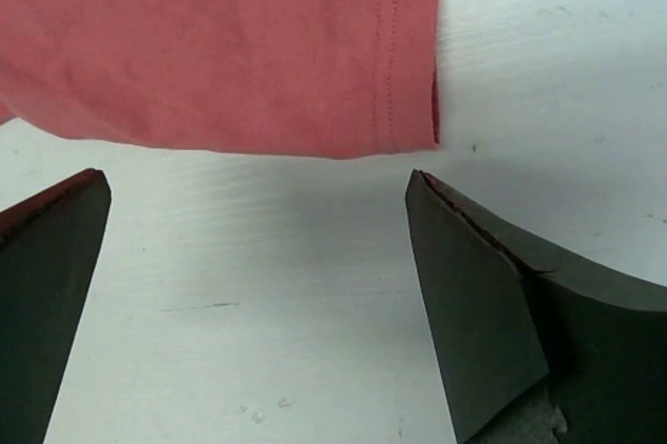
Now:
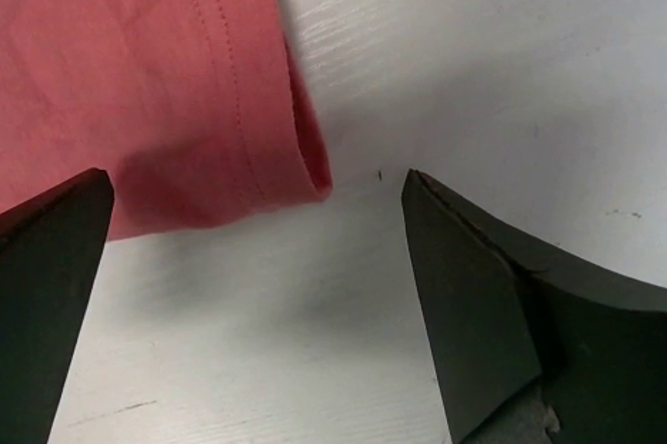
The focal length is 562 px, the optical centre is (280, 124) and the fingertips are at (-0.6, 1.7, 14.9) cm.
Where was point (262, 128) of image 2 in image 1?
[398, 91]
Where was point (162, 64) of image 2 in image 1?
[338, 28]
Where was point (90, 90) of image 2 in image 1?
[278, 35]
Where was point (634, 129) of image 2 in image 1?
out of view
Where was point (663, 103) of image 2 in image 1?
out of view
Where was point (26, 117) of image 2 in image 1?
[224, 44]
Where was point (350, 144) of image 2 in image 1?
[459, 118]
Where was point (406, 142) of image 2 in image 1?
[502, 125]
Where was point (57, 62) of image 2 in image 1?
[261, 9]
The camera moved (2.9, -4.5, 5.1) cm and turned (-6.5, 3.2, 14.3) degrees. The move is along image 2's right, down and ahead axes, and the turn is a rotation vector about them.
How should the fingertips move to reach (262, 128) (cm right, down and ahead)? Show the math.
In image 1: (398, 91)
Lens distortion: small
Corrected for the turn = (398, 91) rotated by (6.5, -3.2, -14.3) degrees = (348, 3)
Disparity in y = 3 - 128 = -125 px
Pixels from centre = 3 - 124 = -121 px
Depth = (focal length × move down - pixels from centre × move ahead) / disparity = (562 × (-4.5) - (-121) × 5.1) / (-125) = (-2529 - (-617.1)) / (-125) = -1911.9 / (-125) = 15.3 cm
Right of the camera = (x - centre x) × depth / focal length = (262 - 280) × 15.3 / 562 = -0.5 cm
Down from the camera = (y - centre y) × depth / focal length = (128 - 124) × 15.3 / 562 = 0.1 cm
From the fingertips = (right, down, depth) - fingertips = (-0.5, 0.1, 15.3) - (-0.6, 1.7, 14.9) = (0.1, -1.6, 0.4) cm
Between the fingers? maybe
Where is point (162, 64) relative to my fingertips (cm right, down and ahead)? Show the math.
In image 1: (338, 28)
Lens distortion: small
Corrected for the turn = (338, 28) rotated by (6.5, -3.2, -14.3) degrees = (274, -46)
Disparity in x = 274 - 162 = 112 px
Pixels from centre = 274 - 280 = -6 px
Depth = (focal length × move right - pixels from centre × move ahead) / disparity = (562 × 2.9 - (-6) × 5.1) / 112 = (1629.8 - (-30.6)) / 112 = 1660.4 / 112 = 14.8 cm
Right of the camera = (x - centre x) × depth / focal length = (162 - 280) × 14.8 / 562 = -3.1 cm
Down from the camera = (y - centre y) × depth / focal length = (64 - 124) × 14.8 / 562 = -1.6 cm
From the fingertips = (right, down, depth) - fingertips = (-3.1, -1.6, 14.8) - (-0.6, 1.7, 14.9) = (-2.5, -3.3, -0.1) cm
Between the fingers? no
